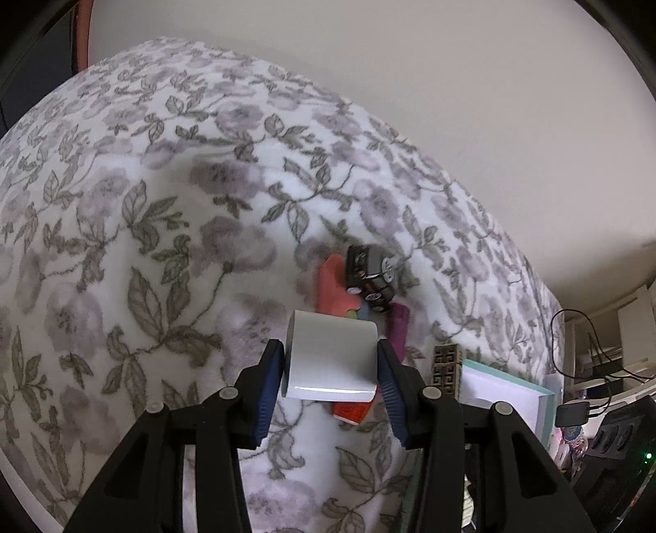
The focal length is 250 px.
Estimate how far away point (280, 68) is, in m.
0.334
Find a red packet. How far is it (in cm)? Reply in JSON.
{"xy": [351, 410], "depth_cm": 16.5}
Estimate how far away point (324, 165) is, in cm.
26.3
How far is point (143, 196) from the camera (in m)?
0.175
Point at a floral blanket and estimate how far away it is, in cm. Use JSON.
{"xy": [164, 246], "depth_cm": 17.1}
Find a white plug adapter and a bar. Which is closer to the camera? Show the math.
White plug adapter: pixel (332, 361), depth ≈ 11.1 cm
Bar: pixel (447, 369), depth ≈ 20.5 cm
Comparison: 11.1 < 20.5
Closer: white plug adapter
